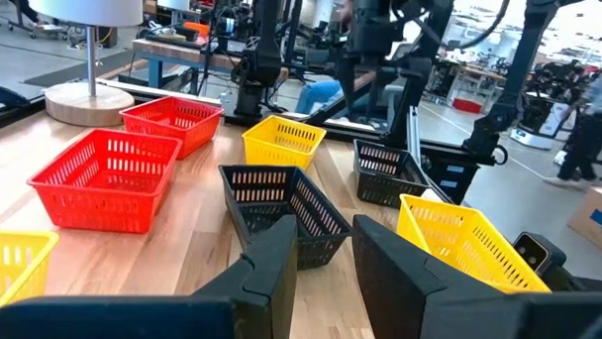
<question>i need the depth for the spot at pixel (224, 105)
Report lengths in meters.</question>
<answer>0.77 metres</answer>
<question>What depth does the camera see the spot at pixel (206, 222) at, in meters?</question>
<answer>0.39 metres</answer>
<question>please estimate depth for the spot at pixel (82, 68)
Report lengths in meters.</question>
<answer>3.53 metres</answer>
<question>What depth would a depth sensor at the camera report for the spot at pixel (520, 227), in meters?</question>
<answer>2.40 metres</answer>
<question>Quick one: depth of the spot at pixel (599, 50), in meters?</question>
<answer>3.61 metres</answer>
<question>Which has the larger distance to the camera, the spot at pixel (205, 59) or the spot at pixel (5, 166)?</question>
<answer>the spot at pixel (205, 59)</answer>
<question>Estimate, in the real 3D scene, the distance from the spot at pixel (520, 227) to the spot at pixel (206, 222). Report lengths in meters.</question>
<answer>2.70 metres</answer>
